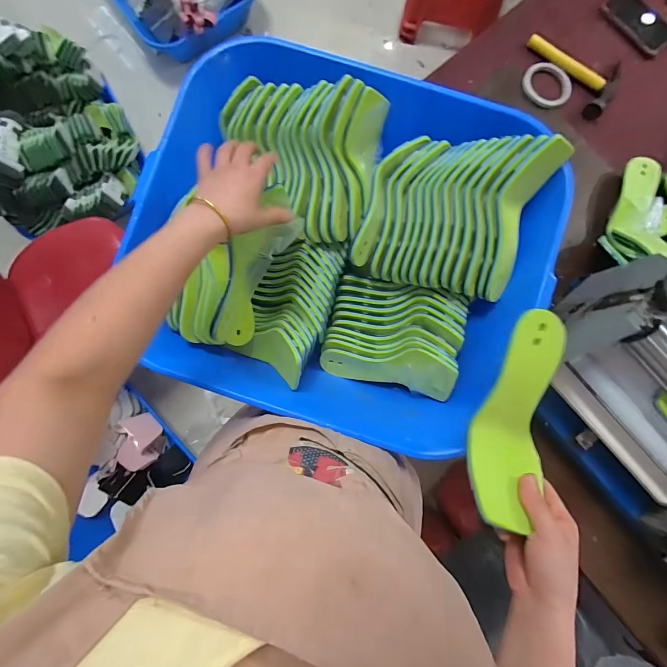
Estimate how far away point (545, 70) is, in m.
0.668
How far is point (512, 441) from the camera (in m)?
0.333
